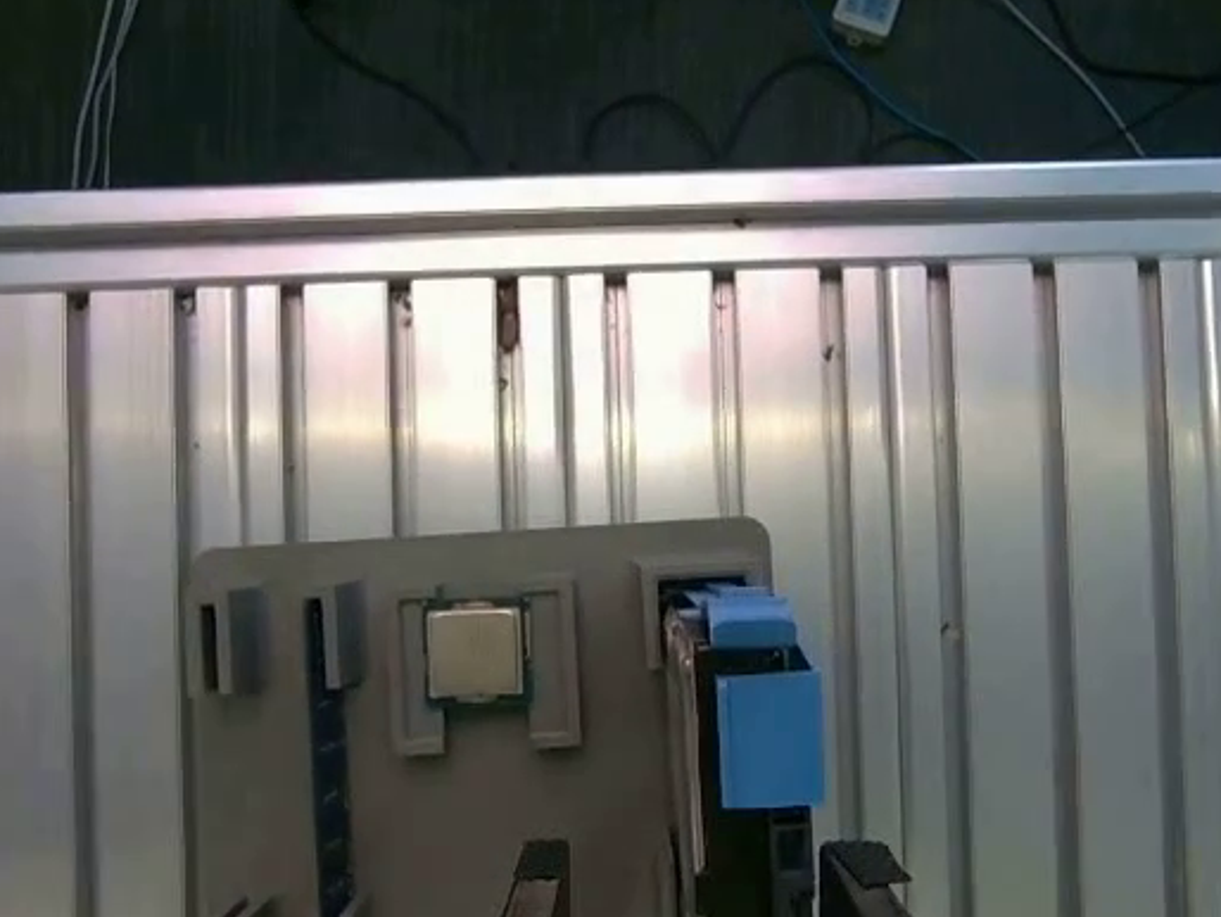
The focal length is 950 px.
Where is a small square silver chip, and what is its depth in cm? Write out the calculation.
Location: (476, 644)
Opposite edges: (428, 652), (523, 652)
Size in the image = 523 − 428 = 95 px
Real size ≈ 3.3 cm
Depth = focal length × real size ÷ size in the image = 950 × 3.3 ÷ 95 = 33.0 cm
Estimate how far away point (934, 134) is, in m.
1.204
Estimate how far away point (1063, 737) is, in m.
0.345
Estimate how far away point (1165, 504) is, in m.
0.349
